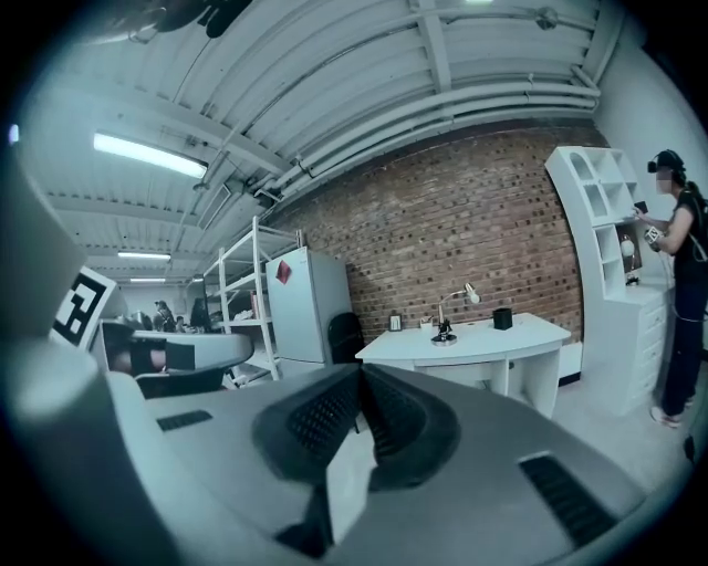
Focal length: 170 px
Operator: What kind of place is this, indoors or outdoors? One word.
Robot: Indoors
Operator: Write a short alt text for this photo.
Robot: A fisheye view of a room with a brick wall, a white desk with a lamp, a fridge, and a person in a headset standing at a white shelving unit.
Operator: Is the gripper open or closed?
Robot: The gripper looks closed, with its dark fingers meeting at the tips.
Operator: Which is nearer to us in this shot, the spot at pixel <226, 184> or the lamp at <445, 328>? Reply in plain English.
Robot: The lamp at <445, 328> is nearer.
